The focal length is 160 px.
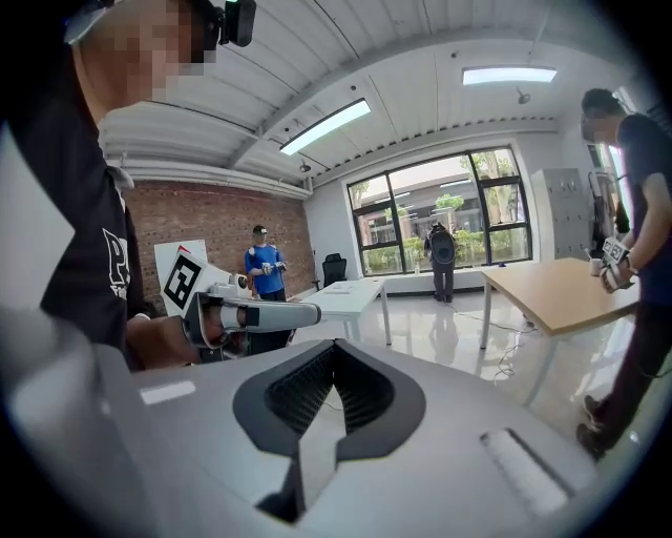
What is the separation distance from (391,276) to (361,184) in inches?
81.03

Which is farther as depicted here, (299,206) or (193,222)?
(299,206)

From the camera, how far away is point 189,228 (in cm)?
172.2

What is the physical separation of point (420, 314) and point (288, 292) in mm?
2406

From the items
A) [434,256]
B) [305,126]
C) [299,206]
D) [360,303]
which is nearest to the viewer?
[360,303]

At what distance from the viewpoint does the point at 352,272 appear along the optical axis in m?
3.388

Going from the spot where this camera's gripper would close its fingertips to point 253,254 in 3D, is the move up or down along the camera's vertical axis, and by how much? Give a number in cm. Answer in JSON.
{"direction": "up", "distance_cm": 14.0}

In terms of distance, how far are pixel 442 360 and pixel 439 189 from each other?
2.865 m

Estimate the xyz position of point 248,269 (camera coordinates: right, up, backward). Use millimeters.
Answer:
(-1107, -99, -1886)

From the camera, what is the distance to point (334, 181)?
3.280m

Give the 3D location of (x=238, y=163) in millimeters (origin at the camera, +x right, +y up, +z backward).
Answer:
(-1374, 1406, -1861)

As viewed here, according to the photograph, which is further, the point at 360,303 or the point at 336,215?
the point at 336,215

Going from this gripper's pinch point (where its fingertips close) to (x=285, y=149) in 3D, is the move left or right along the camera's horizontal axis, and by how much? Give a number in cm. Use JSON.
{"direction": "left", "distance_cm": 59.6}

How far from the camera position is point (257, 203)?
8.767 ft

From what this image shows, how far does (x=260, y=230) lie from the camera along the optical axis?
188.9 cm

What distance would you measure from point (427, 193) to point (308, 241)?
277.9 centimetres

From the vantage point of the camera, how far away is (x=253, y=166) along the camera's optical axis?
2336 mm

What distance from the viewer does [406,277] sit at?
2.743 metres

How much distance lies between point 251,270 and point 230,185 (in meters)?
1.538

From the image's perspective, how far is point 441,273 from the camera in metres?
2.161

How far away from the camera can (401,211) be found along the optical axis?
9.751ft

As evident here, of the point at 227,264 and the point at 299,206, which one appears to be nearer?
the point at 227,264

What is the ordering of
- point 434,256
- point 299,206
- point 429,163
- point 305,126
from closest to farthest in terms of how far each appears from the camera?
1. point 305,126
2. point 434,256
3. point 429,163
4. point 299,206

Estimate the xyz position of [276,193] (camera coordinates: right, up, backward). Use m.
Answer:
(-1.195, 1.391, -3.012)

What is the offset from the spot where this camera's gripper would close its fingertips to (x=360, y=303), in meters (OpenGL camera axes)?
(0.171, -0.213, -0.890)

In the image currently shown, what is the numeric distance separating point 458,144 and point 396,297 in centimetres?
300.9

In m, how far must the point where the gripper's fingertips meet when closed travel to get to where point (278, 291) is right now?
2.042
